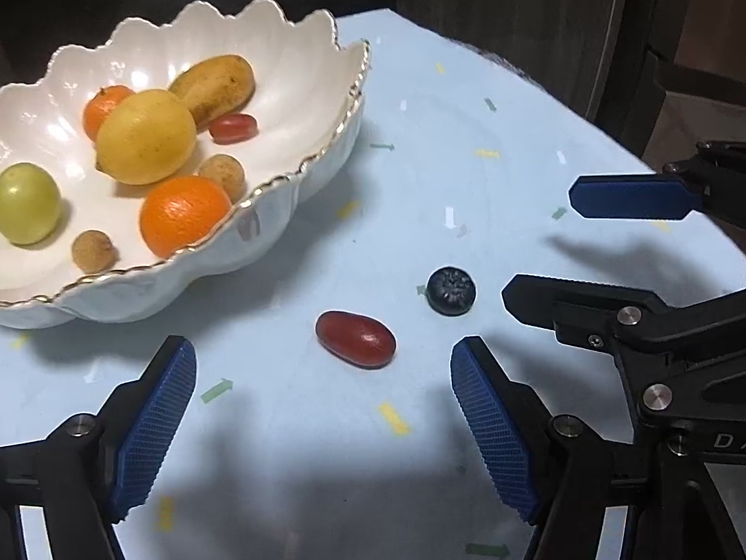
Input: If this photo were flipped vertically, top to bottom, would the lemon @ (147, 136) be on the right or left side of the red tomato @ (355, 340)?
Output: Left.
Input: Should I tell a person facing the camera to turn to their left from the green fruit @ (26, 204) to find the mango @ (214, 88)?
Output: Yes.
Input: In 'from the camera, the lemon @ (147, 136) is on the ___ of the green fruit @ (26, 204)', which option is correct, right or left?
Output: Right.
Input: Turn the picture a full 360 degrees. Is the mango @ (214, 88) now to the right or left of the red tomato @ (355, 340)?
Output: Left.
